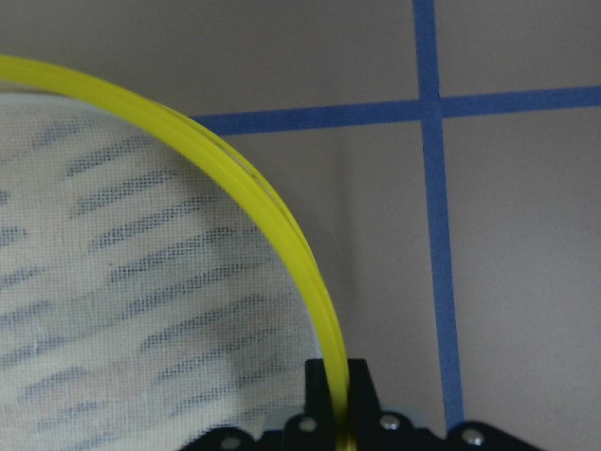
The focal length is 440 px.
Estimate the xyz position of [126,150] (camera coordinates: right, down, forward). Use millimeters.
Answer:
(-66, -28, 166)

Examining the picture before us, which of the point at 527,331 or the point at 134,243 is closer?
the point at 134,243

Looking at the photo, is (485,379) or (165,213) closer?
(165,213)

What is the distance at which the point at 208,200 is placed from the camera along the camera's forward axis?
170 mm

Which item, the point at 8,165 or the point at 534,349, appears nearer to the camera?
the point at 8,165

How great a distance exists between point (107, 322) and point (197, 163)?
94mm

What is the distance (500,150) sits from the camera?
21.0cm

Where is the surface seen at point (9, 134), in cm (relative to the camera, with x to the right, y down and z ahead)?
(-10.9, -3.4, 16.3)

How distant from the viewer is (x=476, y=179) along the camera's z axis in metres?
0.21

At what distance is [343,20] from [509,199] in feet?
0.38

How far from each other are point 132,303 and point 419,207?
13.6cm

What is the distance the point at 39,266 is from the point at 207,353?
7.5cm

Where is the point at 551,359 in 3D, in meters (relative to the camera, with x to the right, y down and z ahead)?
(0.127, 0.068, 0.220)

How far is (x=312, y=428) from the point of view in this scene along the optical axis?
0.365 ft

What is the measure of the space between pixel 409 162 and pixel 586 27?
108mm

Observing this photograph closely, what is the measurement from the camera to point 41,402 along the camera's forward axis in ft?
0.59

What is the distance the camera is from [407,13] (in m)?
0.20

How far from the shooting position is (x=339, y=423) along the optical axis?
0.14m

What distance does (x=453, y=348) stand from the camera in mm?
217

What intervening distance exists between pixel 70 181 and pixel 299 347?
0.11 meters

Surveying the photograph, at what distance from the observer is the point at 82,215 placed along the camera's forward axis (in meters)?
0.17
